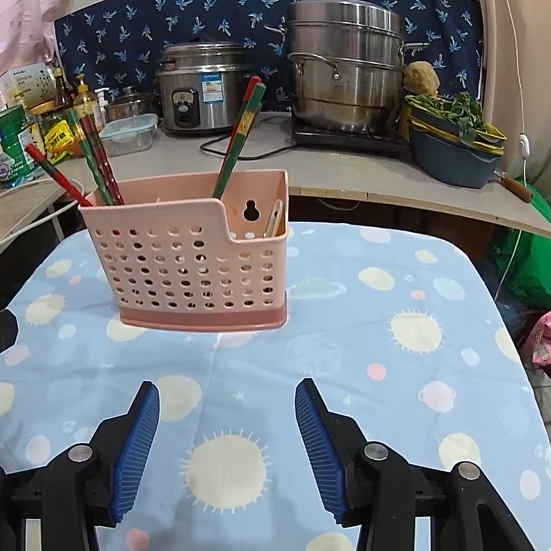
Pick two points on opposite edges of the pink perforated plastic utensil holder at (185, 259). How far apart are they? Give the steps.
Physical size ≈ 15.8 cm
Opposite edges: (183, 174), (191, 330)
Size in the image = √((191 - 183)² + (330 - 174)²) = 156 px
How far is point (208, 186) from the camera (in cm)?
29.8
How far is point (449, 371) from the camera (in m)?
0.268
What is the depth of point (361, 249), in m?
0.424
